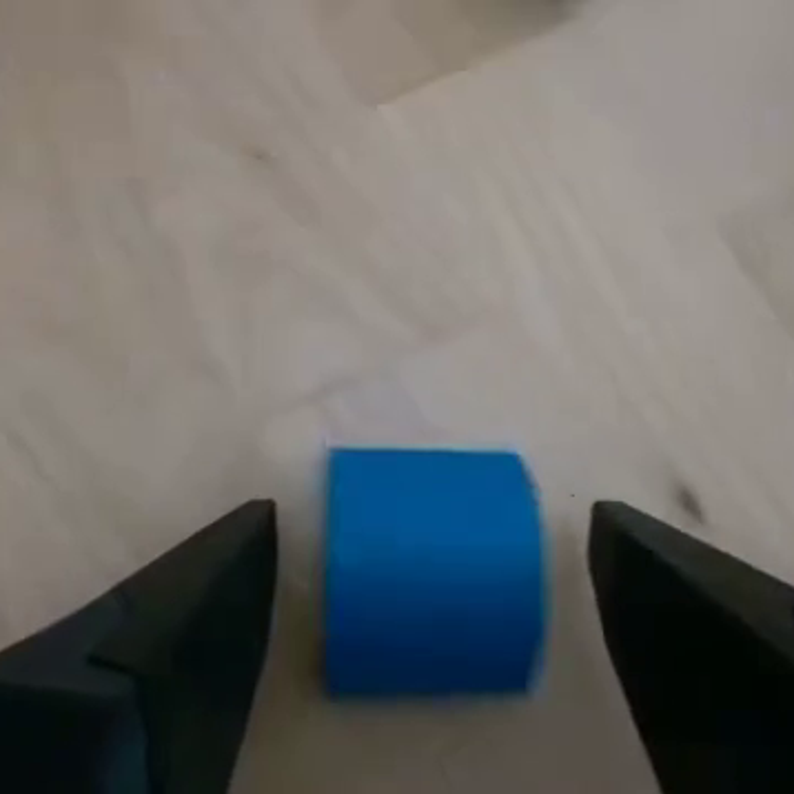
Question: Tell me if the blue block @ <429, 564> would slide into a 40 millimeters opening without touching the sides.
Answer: yes

